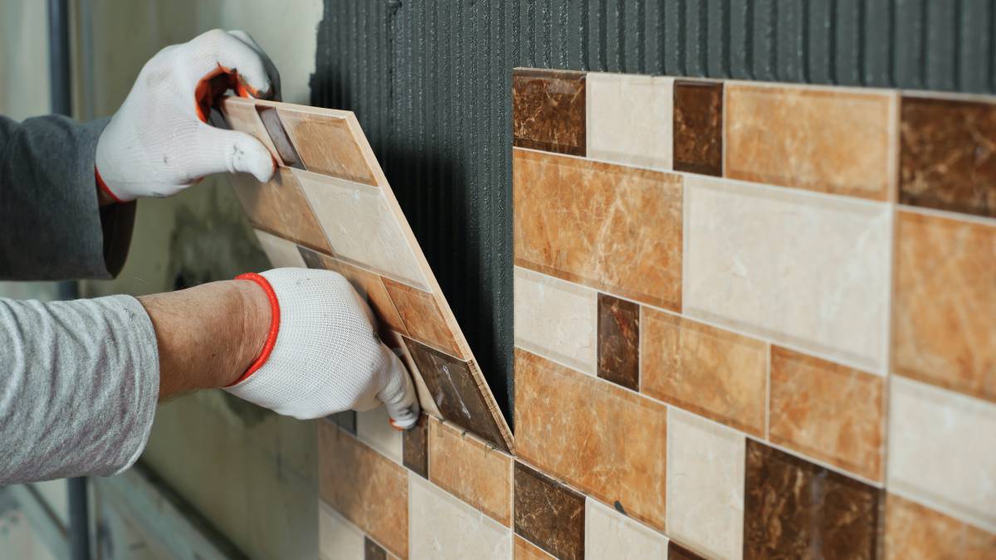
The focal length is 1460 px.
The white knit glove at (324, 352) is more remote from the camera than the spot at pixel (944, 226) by 332 mm.
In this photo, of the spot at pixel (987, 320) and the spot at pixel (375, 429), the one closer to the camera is the spot at pixel (987, 320).
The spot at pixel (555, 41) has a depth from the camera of 914 mm.
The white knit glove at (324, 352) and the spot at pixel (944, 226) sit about 475 mm from each other.
